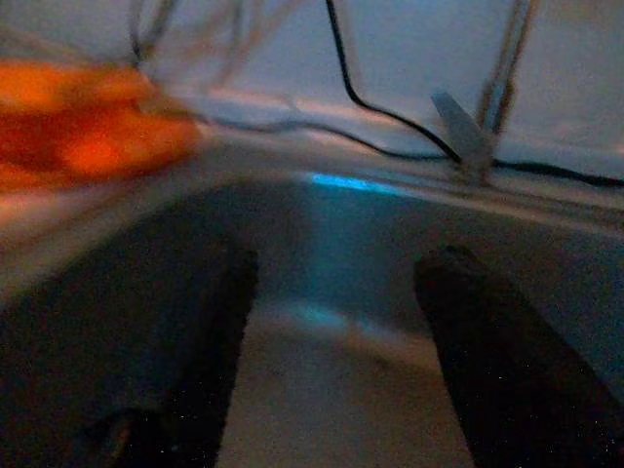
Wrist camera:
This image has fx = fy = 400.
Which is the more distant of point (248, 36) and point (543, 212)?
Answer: point (248, 36)
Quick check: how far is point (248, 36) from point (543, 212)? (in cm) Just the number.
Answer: 33.4
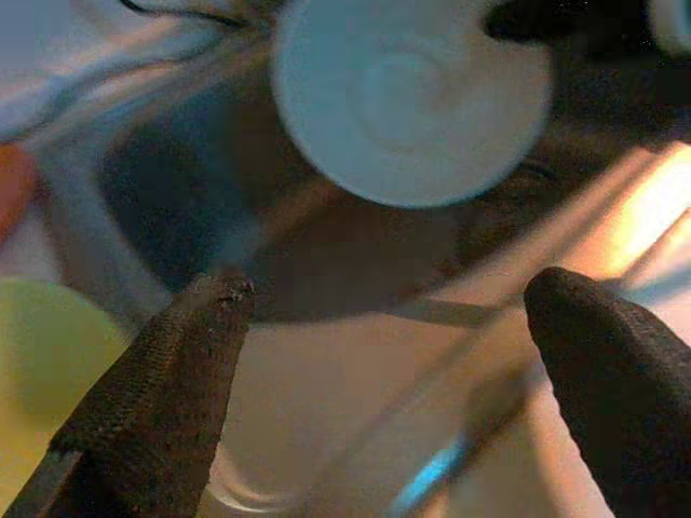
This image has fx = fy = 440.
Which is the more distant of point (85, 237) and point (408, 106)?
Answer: point (408, 106)
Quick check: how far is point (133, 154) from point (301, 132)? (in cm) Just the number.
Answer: 16.5
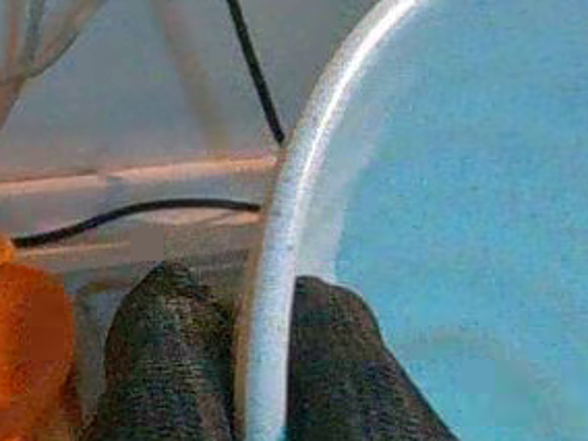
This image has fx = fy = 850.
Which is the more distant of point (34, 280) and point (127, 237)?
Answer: point (127, 237)
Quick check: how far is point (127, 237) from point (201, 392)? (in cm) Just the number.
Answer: 42.9
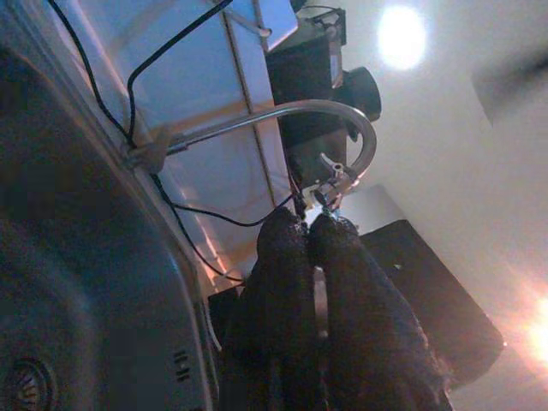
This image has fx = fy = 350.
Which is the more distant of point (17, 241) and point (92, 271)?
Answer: point (92, 271)
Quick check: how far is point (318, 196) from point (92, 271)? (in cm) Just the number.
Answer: 36.7
